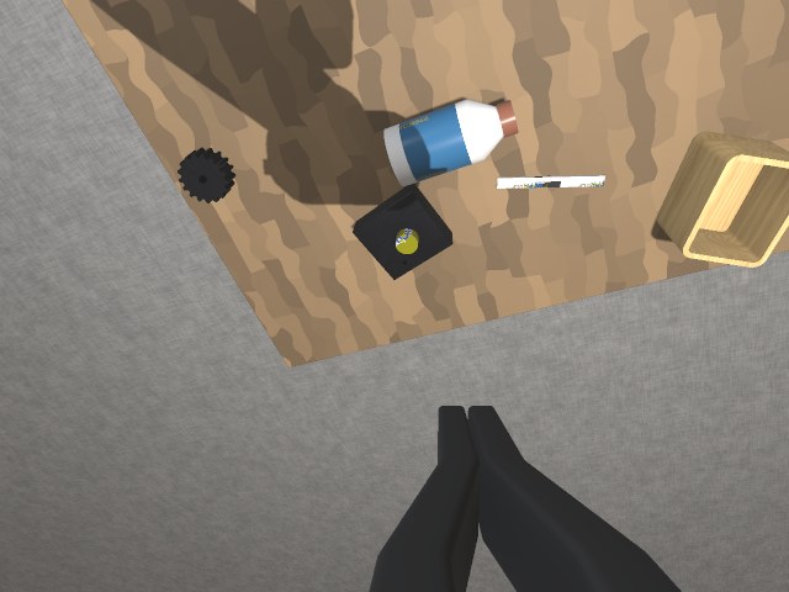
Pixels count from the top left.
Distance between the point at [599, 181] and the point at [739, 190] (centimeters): 13.5
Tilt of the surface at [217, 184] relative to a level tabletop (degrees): 1
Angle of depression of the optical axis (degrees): 56
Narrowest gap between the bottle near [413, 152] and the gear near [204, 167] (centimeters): 17.1
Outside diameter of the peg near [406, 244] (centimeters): 2.3
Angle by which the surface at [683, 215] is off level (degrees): 90
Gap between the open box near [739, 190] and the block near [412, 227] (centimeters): 21.2
